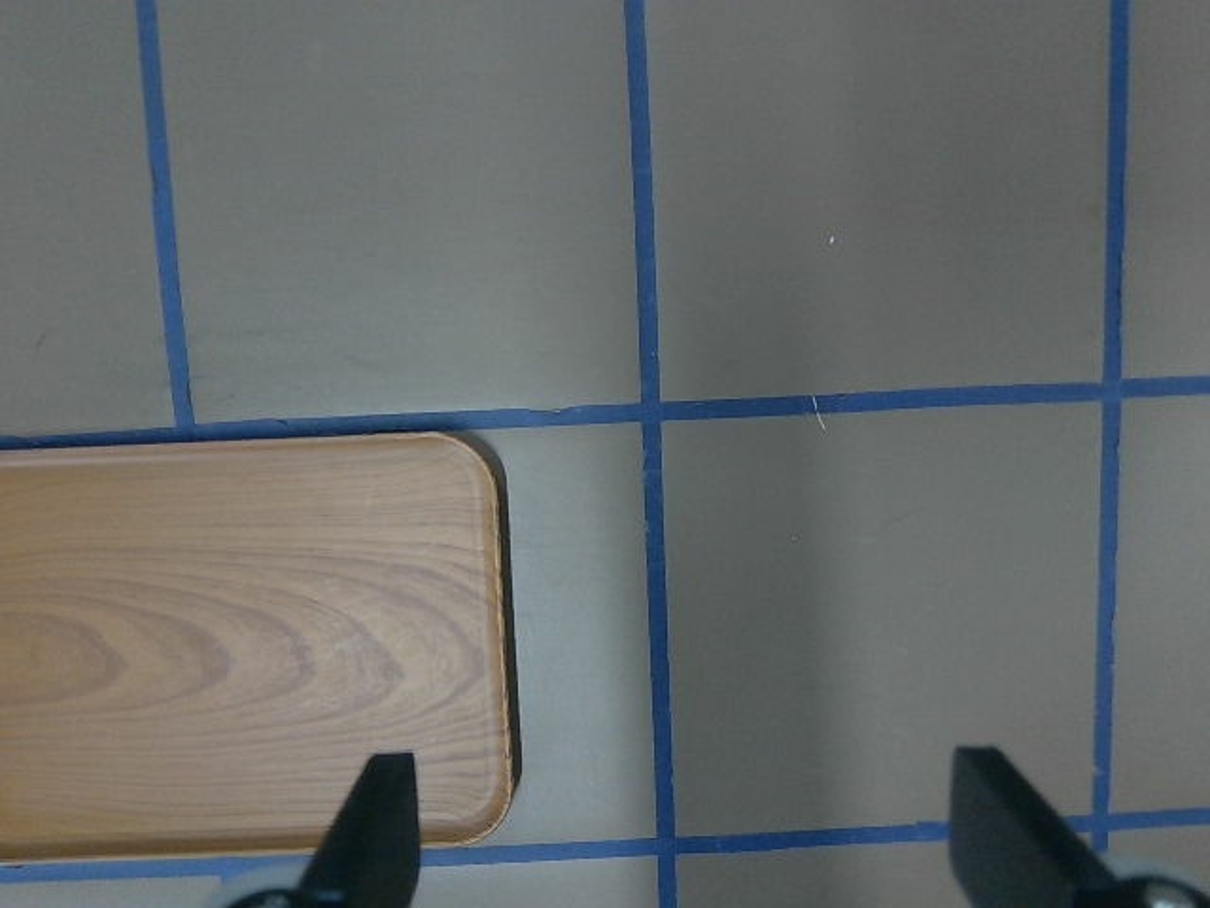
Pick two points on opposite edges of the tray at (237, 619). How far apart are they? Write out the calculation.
True size ≈ 22.3 cm
Edge pixels: (243, 443), (260, 849)
Apparent size = √((260 - 243)² + (849 - 443)²) = 406 px
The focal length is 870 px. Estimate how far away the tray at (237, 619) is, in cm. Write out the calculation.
Distance = focal length · true size / apparent size = 870 · 22.3 / 406 = 47.8 cm
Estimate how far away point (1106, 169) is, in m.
0.44
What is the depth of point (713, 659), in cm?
47.1
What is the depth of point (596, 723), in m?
0.47
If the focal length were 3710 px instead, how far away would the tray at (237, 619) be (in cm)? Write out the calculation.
Distance = focal length · true size / apparent size = 3710 · 22.3 / 406 = 203.8 cm
